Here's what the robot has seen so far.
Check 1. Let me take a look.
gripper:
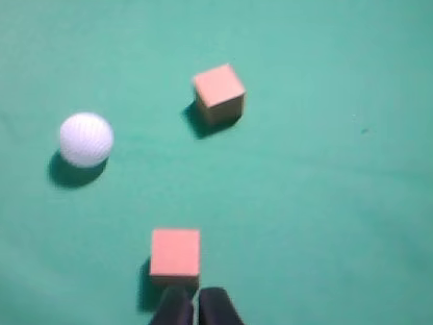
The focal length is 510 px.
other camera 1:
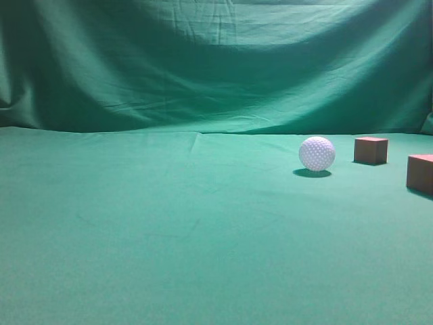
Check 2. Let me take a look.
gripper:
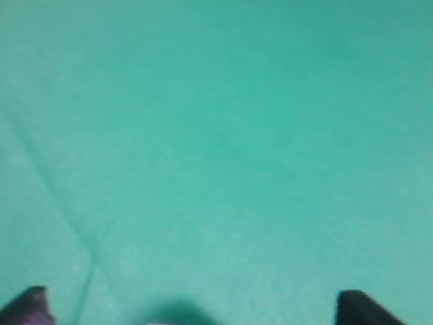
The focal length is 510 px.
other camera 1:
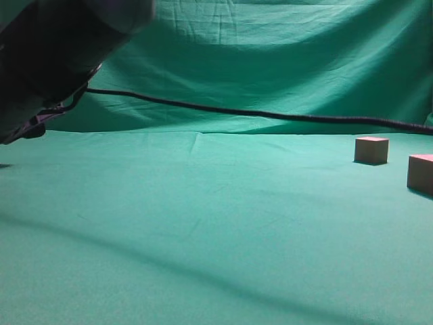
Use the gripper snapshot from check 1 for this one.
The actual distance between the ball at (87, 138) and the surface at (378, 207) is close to 8.5 inches.
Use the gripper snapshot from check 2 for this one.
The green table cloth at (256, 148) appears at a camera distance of 7.9 inches.
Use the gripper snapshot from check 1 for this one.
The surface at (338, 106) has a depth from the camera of 16.5 inches.
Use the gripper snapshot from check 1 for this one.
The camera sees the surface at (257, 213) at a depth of 14.7 inches.
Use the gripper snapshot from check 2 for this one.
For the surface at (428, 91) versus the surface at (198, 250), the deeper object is the surface at (428, 91).
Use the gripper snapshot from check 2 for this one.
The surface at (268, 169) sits 7.6 inches from the camera.
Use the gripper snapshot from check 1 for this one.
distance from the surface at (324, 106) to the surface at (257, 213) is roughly 4.3 inches
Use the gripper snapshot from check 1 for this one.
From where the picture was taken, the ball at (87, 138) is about 14.3 inches away.
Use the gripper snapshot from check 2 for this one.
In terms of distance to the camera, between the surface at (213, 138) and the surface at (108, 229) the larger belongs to the surface at (213, 138).
